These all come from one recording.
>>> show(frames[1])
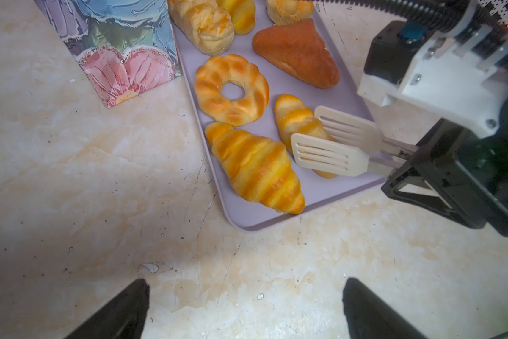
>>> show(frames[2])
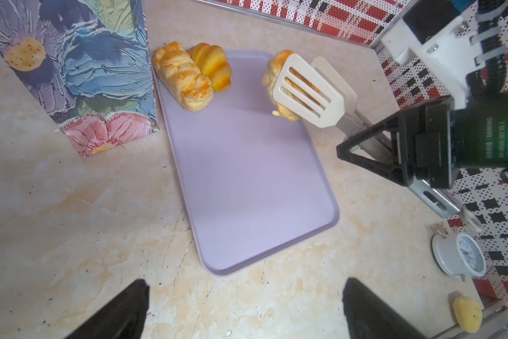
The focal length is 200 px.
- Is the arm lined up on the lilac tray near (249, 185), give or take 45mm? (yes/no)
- No
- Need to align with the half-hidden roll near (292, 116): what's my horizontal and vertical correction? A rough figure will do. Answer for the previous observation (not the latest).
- Right 67mm and up 34mm
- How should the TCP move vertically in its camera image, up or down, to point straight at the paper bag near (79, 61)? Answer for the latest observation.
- Up
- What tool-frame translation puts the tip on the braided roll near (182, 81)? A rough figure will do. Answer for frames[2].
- Left 95mm, up 71mm and forward 284mm
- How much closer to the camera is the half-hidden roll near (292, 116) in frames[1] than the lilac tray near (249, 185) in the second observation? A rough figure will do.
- 73mm
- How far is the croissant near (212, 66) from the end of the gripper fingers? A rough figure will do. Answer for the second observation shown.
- 347mm
